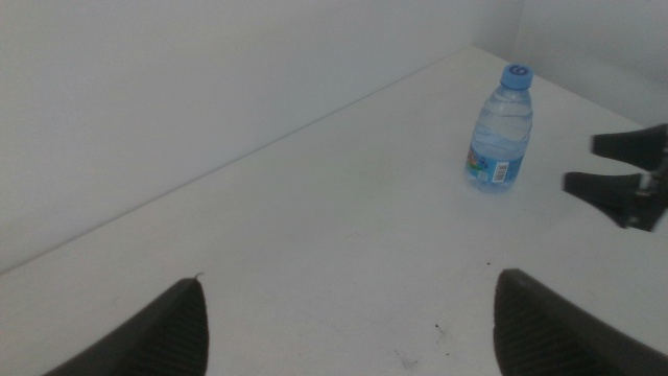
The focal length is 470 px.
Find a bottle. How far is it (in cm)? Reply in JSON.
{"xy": [500, 132], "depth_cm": 53.9}
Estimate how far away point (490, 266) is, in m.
0.534
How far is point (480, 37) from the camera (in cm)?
88.0
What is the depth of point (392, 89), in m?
0.802
